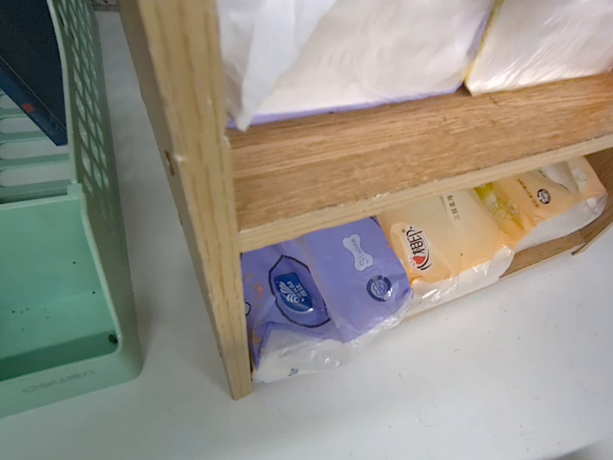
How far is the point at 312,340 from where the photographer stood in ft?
0.741

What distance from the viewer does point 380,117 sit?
0.159 m

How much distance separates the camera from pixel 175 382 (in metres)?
0.272

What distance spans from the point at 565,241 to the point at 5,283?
15.69 inches

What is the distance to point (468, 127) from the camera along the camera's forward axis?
6.35 inches

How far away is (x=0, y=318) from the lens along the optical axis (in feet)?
0.935

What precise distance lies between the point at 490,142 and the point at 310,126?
0.072 metres

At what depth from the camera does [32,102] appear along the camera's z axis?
0.322 m

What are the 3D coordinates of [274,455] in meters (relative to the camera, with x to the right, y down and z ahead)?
(-0.018, 0.129, 0.251)

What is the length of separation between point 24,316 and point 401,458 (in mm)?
248

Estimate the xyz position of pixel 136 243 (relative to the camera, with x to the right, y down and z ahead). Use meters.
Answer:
(-0.116, 0.011, 0.321)

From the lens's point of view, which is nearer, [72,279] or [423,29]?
[423,29]

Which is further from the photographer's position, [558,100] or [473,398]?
[473,398]

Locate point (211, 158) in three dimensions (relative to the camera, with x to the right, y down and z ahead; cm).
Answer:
(-2.0, -1.4, 9.9)

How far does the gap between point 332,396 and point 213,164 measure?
211 mm

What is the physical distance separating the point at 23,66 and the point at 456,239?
0.310 m

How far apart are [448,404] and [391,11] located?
0.788ft

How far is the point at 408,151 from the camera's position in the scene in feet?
0.495

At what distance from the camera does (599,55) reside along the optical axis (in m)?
0.176

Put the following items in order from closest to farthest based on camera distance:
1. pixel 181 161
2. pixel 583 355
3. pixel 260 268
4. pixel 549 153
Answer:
pixel 181 161, pixel 549 153, pixel 260 268, pixel 583 355

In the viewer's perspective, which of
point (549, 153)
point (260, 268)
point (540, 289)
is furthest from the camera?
point (540, 289)

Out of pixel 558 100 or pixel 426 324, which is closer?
pixel 558 100

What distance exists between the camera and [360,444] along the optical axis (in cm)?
25.5
